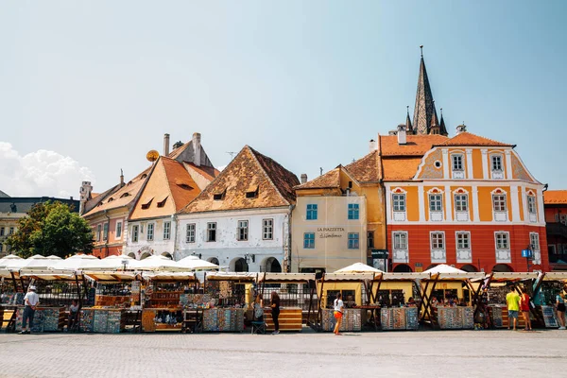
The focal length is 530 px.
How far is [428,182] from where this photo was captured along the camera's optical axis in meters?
35.6

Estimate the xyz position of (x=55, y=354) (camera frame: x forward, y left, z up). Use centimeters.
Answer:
(1289, 551, -400)

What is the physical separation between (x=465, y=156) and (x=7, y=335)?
29.0 m

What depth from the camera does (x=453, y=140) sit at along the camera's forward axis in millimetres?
36938

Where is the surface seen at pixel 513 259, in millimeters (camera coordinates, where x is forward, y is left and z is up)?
(34188, -14723, -4505)

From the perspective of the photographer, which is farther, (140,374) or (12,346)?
(12,346)

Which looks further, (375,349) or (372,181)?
(372,181)

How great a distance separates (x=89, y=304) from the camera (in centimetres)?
2250

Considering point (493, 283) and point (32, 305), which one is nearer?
point (32, 305)

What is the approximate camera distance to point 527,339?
16.8 meters

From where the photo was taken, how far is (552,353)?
13.3 metres

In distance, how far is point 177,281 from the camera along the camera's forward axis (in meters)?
21.1

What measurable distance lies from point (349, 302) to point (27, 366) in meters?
12.9

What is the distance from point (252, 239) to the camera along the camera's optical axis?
3628 centimetres

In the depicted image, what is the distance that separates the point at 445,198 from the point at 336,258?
8.19 metres

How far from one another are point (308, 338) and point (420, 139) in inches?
1075

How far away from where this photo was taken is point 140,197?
4428 cm

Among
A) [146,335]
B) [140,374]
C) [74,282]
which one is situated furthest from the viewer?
[74,282]

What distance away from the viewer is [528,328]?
19.8m

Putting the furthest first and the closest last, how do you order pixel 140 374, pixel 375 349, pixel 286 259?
pixel 286 259, pixel 375 349, pixel 140 374

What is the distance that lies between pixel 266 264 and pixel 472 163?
15.5 metres

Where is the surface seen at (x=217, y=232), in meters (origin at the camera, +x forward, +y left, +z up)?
(37.47, 4.61, -3.08)

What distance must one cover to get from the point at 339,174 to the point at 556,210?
25043 mm
